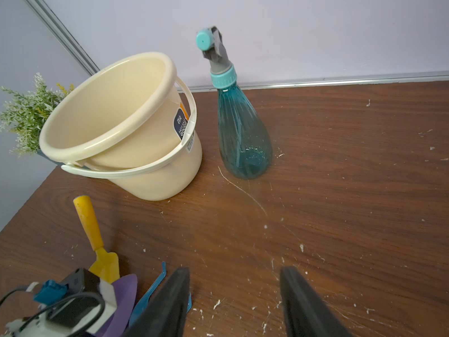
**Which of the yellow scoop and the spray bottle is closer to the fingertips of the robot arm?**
the spray bottle

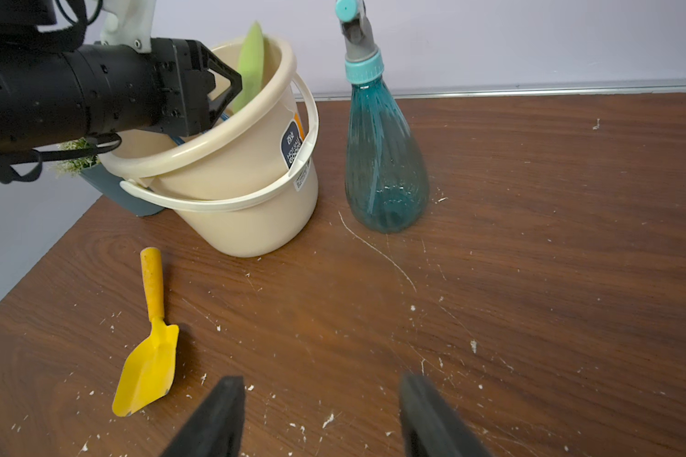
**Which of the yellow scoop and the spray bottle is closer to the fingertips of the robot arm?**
the spray bottle

